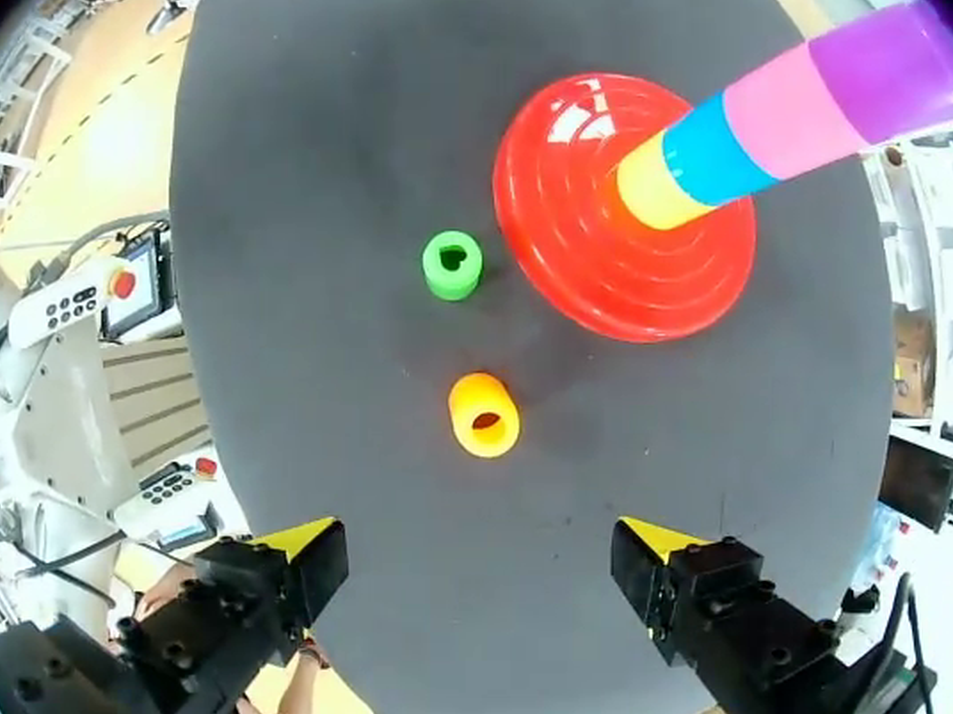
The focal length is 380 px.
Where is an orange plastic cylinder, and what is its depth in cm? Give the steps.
Position in the image: (482, 409)
Opposite edges: (453, 420), (516, 410)
Size in pixels = √((516 - 453)² + (420 - 410)²) = 64 px
Actual size ≈ 2.6 cm
Depth = focal length · actual size / size in pixels = 380 · 2.6 / 64 = 15.4 cm
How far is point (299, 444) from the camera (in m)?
0.203
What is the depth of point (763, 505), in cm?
25.5
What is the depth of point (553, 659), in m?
0.262
